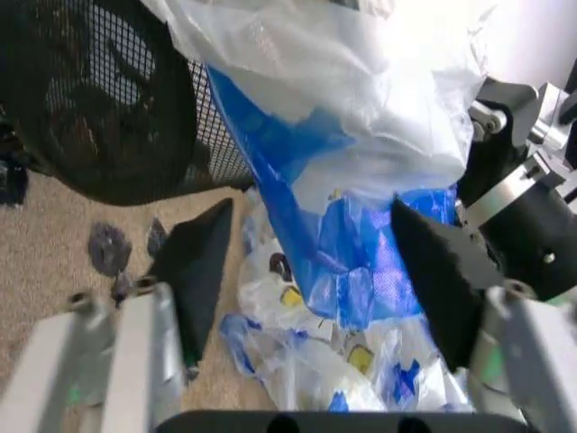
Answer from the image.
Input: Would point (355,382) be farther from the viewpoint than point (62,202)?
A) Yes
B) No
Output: A
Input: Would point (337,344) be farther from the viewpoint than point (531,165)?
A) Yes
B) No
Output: A
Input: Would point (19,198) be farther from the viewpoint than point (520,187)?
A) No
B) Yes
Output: B
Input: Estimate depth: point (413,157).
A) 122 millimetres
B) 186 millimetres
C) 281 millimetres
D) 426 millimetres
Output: A
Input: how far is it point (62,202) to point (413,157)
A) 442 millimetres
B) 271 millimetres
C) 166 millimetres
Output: A
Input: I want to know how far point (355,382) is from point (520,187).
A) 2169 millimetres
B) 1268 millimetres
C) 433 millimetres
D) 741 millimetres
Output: C
